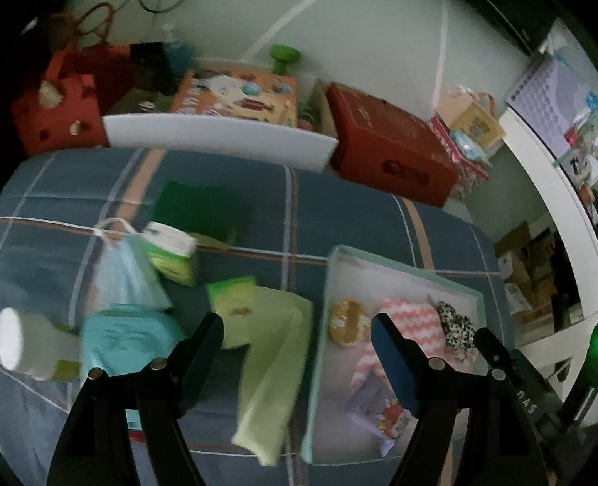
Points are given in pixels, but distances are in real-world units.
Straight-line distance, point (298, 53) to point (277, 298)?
0.539 meters.
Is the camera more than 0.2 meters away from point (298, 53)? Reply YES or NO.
YES.
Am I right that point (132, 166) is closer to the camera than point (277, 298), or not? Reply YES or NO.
NO.
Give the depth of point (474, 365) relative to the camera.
0.270 meters.
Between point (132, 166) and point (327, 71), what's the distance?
0.525 meters.
